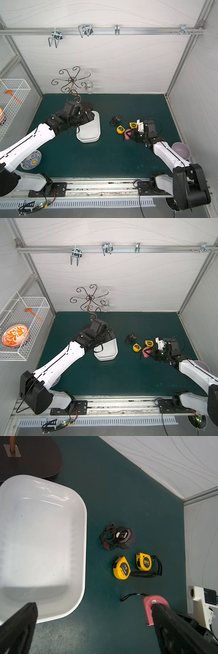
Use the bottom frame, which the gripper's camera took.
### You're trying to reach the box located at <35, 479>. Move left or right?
left

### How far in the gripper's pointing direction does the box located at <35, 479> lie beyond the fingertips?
about 8.0in

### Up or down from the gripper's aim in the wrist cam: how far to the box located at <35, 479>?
up by 3.3in

